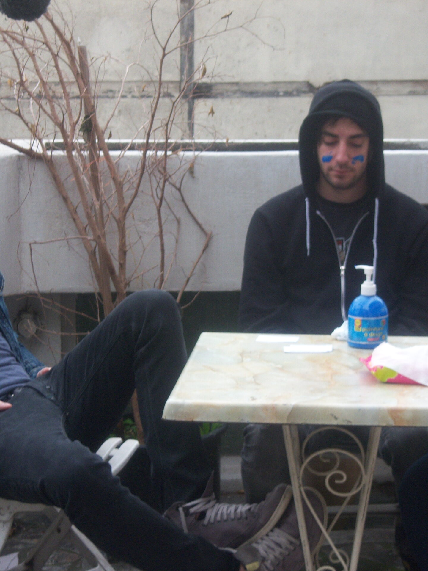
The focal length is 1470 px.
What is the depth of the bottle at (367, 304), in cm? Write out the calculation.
Edges: (369, 265), (367, 348)
Real size ~ 18.4 cm
Apparent size = sqrt((369 - 367)**2 + (348 - 265)**2) = 83 px
Depth = focal length * real size / apparent size = 1470 * 18.4 / 83 = 325.9 cm
